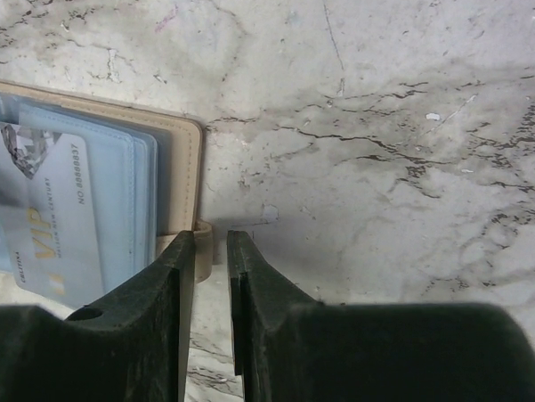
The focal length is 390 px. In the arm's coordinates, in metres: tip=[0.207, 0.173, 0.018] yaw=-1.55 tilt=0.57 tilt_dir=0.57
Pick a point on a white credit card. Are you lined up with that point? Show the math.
White credit card: at (36, 159)
Spot straight below the gripper: (219, 228)
Gap right in the picture ~ -0.071 m
Gap up in the picture ~ 0.027 m
Picture right, in the arm's axes = (cos(yaw), sin(yaw)) = (cos(-1.55), sin(-1.55)) = (0.021, -1.000)
Picture up, in the arm's axes = (-sin(yaw), cos(yaw)) = (1.000, 0.021)
Move = gap right * picture right + gap up * picture up = -0.071 * (0.021, -1.000) + 0.027 * (1.000, 0.021) = (0.026, 0.072) m
Goal = tip + move = (0.207, 0.173) + (0.026, 0.072) = (0.233, 0.245) m
Length of the move = sqrt(0.026**2 + 0.072**2) = 0.077 m
Lined up (within 0.02 m)? 0.077 >= 0.02, so no
